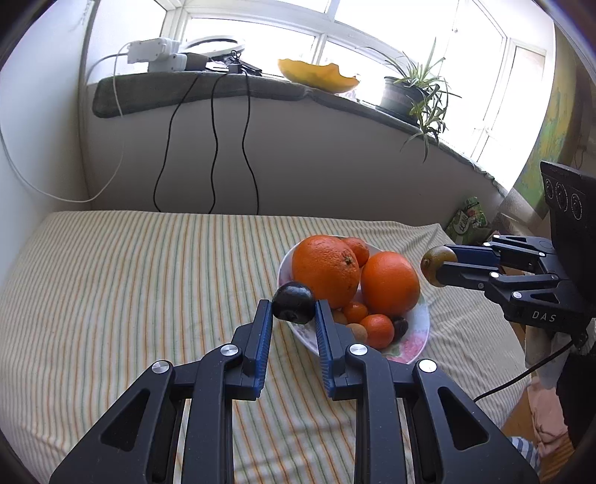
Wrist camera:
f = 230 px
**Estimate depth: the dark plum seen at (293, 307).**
Around 11.3 cm

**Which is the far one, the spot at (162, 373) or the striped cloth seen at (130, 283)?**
The striped cloth seen at (130, 283)

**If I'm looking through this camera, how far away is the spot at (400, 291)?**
Around 19.9 cm

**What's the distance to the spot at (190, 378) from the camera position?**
Around 6.5 cm

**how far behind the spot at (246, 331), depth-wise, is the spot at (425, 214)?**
Around 59.8 cm

